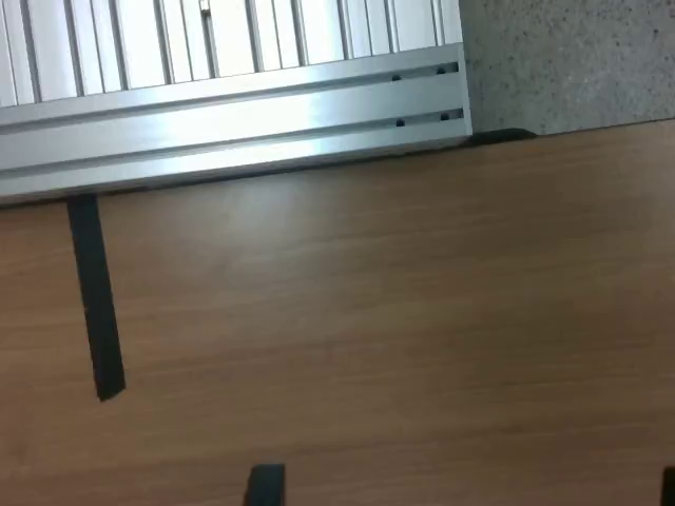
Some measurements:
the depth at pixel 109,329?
I'd say 50.6 cm.
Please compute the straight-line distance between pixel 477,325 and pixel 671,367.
Just about 14.7 cm.
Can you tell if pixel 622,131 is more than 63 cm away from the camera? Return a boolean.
False
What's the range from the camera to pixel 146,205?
Somewhere near 50.1 cm.
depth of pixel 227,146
About 46.6 cm.
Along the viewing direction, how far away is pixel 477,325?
Pixel 477,325 sits about 49.3 cm away.
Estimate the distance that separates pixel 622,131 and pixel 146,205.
Roughly 36.3 cm.
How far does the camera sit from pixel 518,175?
48.6 cm or so.
